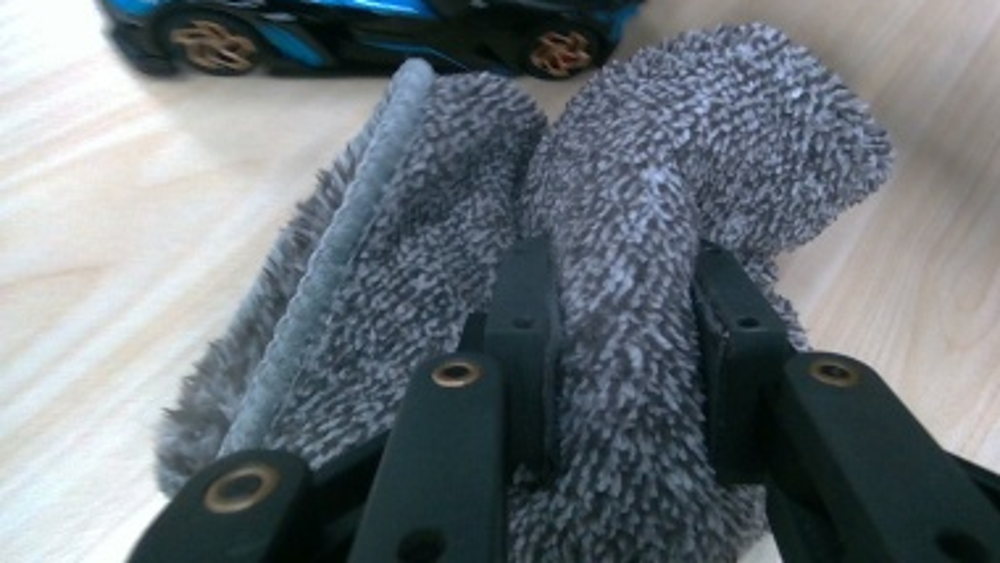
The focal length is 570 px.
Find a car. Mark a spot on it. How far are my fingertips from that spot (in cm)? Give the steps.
Where the fingertips would meet: pixel (607, 285), depth ≈ 11.4 cm
Car: pixel (230, 3), depth ≈ 13.4 cm
Ahead = object depth - fingertip depth = 13.4 - 11.4 = 2.0 cm
Right of the fingertips ≈ -8.7 cm
Down from the fingertips ≈ -6.5 cm
Straight-line distance = sqrt(ahead^2 + right^2 + down^2) = sqrt(2.0^2 + (-8.7)^2 + (-6.5)^2) = 11.0 cm
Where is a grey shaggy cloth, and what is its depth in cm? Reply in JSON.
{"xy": [714, 143], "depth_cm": 8.6}
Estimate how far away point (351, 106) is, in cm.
15.6
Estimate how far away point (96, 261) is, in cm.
12.5
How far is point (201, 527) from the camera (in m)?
0.049
